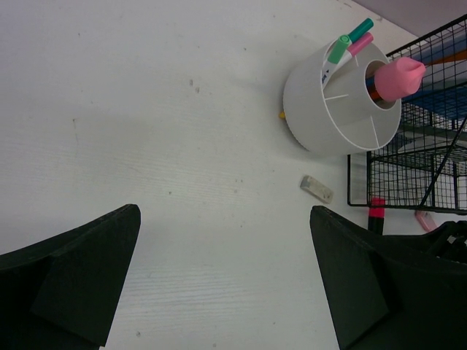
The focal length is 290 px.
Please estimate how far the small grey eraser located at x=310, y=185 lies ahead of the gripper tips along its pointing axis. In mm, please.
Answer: That'd be 171 millimeters.
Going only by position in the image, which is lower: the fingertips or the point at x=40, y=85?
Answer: In the image, the fingertips appear lower than the point at x=40, y=85.
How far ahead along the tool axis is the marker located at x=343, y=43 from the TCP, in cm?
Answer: 22.9 centimeters ahead.
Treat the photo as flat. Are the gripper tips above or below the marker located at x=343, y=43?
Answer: The gripper tips appear below the marker located at x=343, y=43 in the photo.
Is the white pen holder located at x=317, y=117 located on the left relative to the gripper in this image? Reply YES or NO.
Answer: NO
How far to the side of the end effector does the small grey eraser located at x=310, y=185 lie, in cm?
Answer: Should be 11.4 centimeters to the right.
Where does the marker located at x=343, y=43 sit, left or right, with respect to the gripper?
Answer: My answer: right.
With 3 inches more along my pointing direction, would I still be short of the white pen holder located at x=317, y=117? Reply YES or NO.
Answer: YES
